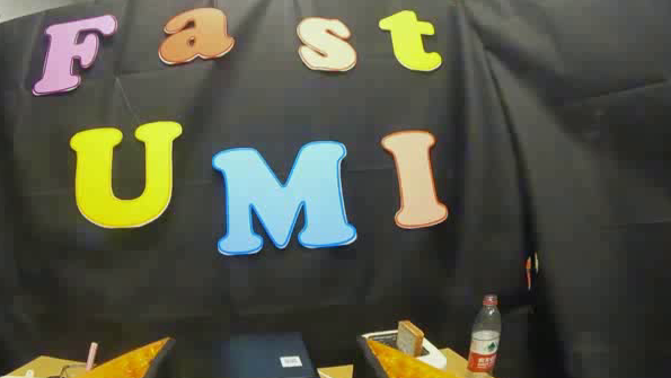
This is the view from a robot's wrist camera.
In terms of distance to the camera, which is greater: point (68, 204) or the small brown block @ (411, 336)?
(1) the small brown block @ (411, 336) (2) point (68, 204)
(2)
In terms of distance to the camera, which is greater: point (86, 176) or point (506, 220)?
(1) point (506, 220) (2) point (86, 176)
(1)
In terms of distance to the camera, which is greater: point (363, 66) or point (337, 245)?
(1) point (337, 245) (2) point (363, 66)
(2)
Distance, the small brown block @ (411, 336) to point (86, 176)?
(1) 1.633 metres (2) 5.417 metres (3) 2.974 metres (4) 0.896 metres
(4)
Report the depth value at point (183, 63).
(1) 0.590 metres (2) 0.972 metres
(2)
What distance is point (95, 64) from the camera at?
(1) 0.906 metres (2) 3.360 metres (3) 1.745 metres (4) 0.471 metres
(1)
